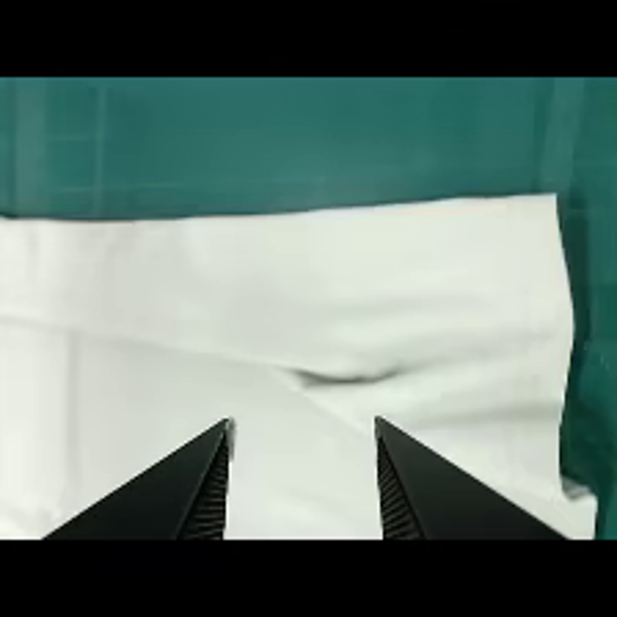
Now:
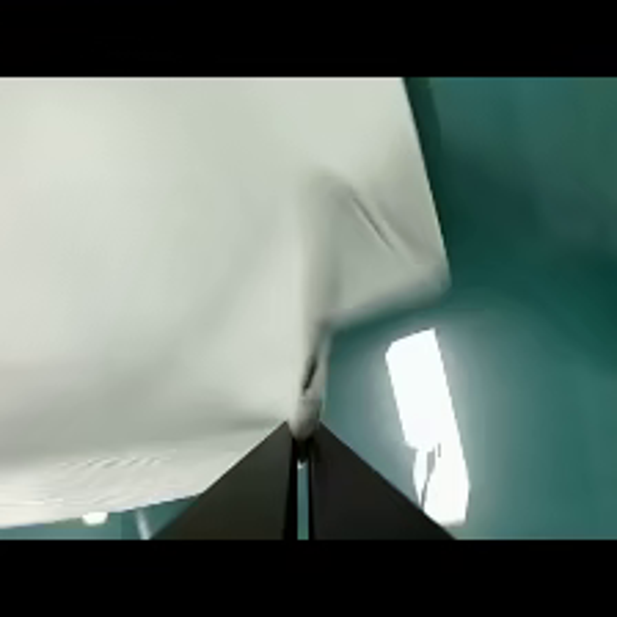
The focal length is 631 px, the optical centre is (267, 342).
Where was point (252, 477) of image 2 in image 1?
on the gripper
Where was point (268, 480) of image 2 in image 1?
on the gripper
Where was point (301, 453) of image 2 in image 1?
on the gripper
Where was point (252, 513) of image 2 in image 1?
on the gripper
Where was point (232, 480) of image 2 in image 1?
on the gripper
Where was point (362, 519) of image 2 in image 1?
on the gripper
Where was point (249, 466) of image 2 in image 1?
on the gripper
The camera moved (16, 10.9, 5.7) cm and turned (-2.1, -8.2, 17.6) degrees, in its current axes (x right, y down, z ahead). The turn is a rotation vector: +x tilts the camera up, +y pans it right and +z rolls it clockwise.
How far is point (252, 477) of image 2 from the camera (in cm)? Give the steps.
Same point in image 1: it moves with the camera, so can't triangulate
Depth by eye: about 12.8 cm
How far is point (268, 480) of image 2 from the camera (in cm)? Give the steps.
Same point in image 1: it moves with the camera, so can't triangulate
Depth by eye: about 12.7 cm
